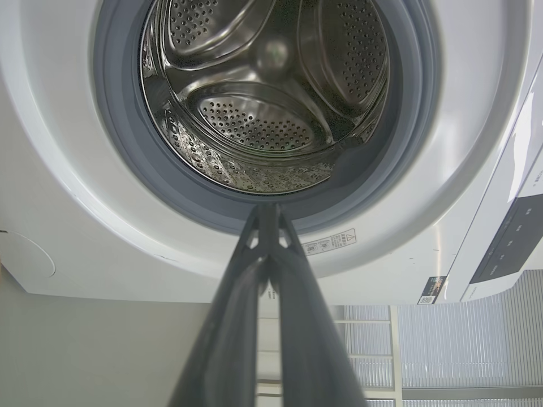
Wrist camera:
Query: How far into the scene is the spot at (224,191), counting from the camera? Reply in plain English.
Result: In this image, the depth of the spot at (224,191) is roughly 41.5 cm.
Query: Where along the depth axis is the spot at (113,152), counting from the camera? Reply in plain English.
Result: From the viewpoint of this photo, the spot at (113,152) is 32.5 cm away.
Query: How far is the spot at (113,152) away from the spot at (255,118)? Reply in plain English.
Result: Straight-line distance, the spot at (113,152) to the spot at (255,118): 42.7 cm.
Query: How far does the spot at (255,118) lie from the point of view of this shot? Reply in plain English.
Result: From the lens, the spot at (255,118) is about 69.5 cm away.
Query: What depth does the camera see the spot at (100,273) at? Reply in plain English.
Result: Along the camera's viewing axis, the spot at (100,273) is 43.1 cm out.
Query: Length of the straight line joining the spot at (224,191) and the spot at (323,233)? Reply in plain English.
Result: The direct distance between the spot at (224,191) and the spot at (323,233) works out to 15.7 cm.
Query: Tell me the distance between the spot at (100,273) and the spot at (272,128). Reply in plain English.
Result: The distance from the spot at (100,273) to the spot at (272,128) is 49.0 cm.
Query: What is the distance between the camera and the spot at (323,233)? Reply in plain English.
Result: From the lens, the spot at (323,233) is about 37.9 cm away.
